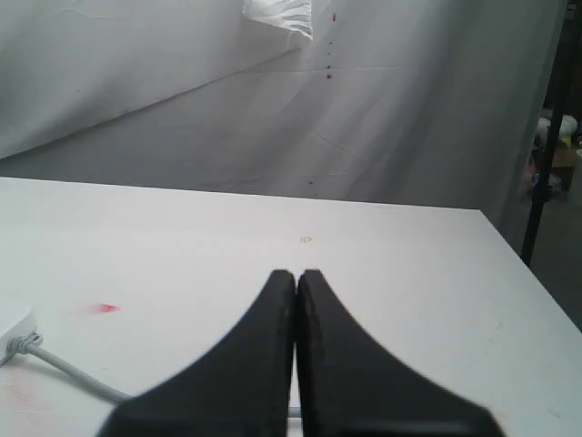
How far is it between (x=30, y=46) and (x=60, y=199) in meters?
0.47

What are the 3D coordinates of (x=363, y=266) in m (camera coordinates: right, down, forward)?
(0.090, 0.084, 0.551)

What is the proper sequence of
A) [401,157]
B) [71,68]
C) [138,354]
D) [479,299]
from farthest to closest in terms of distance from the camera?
[401,157]
[71,68]
[479,299]
[138,354]

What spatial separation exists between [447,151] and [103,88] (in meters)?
0.82

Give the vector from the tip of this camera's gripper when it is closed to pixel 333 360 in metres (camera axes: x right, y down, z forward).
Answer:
(0.005, -0.008, -0.048)

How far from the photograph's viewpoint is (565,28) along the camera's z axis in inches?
39.86

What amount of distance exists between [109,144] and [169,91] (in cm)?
19.1

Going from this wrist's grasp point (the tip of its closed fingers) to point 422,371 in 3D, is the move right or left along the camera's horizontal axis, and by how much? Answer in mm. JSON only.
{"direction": "right", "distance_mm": 115}

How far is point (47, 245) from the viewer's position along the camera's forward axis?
543 millimetres

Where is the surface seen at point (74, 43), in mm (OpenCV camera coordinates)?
(-449, -322, 941)

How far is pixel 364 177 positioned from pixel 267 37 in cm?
40.5

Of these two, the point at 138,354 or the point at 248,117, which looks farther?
the point at 248,117

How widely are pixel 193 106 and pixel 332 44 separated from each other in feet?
1.11

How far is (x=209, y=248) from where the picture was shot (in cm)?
56.5

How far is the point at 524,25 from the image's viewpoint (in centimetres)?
100.7

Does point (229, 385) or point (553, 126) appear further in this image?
point (553, 126)

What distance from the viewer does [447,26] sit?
992mm

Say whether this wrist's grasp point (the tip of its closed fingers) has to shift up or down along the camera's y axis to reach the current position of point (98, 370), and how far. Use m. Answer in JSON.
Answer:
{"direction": "down", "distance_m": 0.109}

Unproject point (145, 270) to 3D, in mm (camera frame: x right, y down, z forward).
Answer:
(-163, 82, 510)

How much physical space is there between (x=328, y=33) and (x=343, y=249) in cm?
57.7

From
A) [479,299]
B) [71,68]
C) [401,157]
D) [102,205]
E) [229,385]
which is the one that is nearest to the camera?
[229,385]

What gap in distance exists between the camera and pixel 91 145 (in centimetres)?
103.5

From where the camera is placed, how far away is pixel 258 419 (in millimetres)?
52

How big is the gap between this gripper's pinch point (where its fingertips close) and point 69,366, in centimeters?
33.1

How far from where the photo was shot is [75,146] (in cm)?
103.3

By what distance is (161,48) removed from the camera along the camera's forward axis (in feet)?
3.15
